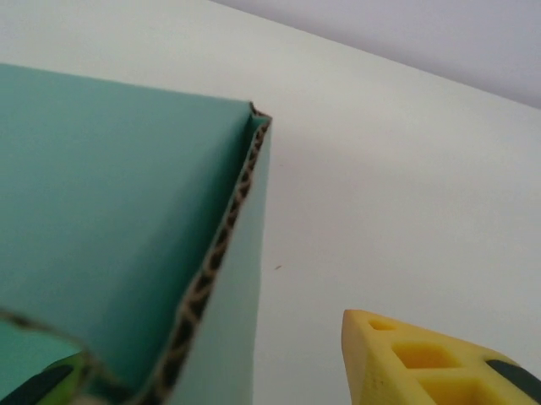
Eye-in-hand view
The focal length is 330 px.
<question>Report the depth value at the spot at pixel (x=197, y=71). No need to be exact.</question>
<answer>361 mm.</answer>
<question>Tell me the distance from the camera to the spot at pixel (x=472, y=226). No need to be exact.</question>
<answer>295 mm.</answer>
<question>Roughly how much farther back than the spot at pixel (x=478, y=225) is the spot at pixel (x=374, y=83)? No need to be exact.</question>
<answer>85 mm.</answer>
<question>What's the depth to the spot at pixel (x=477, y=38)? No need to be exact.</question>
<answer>373 mm.</answer>
